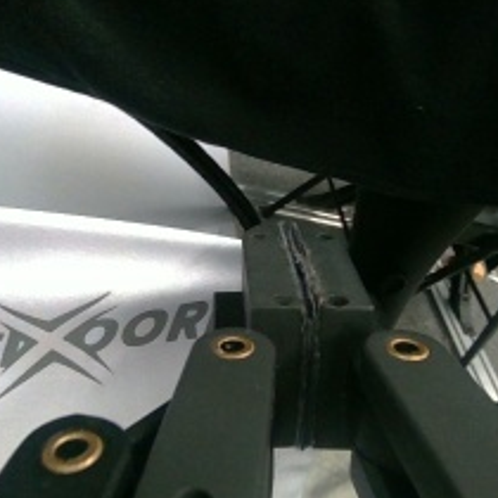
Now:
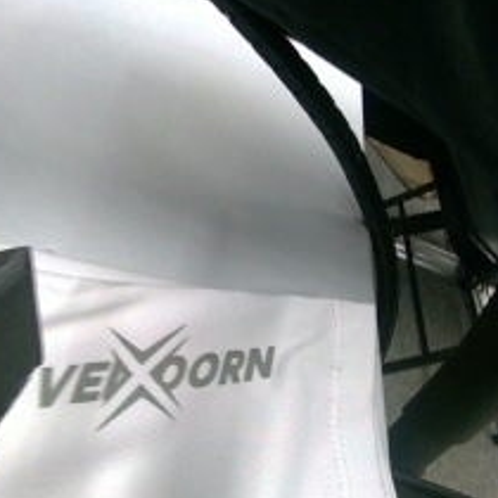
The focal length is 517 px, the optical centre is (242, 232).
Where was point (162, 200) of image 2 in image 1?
[57, 177]
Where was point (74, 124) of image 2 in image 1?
out of view
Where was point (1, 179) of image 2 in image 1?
out of view
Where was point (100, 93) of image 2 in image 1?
out of view
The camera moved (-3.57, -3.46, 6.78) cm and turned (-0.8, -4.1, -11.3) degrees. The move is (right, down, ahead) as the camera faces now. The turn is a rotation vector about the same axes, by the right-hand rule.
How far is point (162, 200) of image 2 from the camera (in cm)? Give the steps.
In image 1: (57, 177)
Lens distortion: small
With the camera's turn undone = (57, 177) rotated by (0.8, 4.1, 11.3) degrees = (112, 140)
Shift in y = 140 − 200 = -60 px
Pixels from centre = 140 − 232 = -92 px
Depth = (focal length × move down − pixels from centre × move ahead) ÷ shift = (517 × (-3.46) − (-92) × 6.78) ÷ (-60) = (-1788.82 − (-623.76)) ÷ (-60) = -1165.06 ÷ (-60) = 19.4 cm
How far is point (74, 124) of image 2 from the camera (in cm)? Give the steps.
In image 1: out of view, so can't triangulate
Depth ≈ 19.6 cm
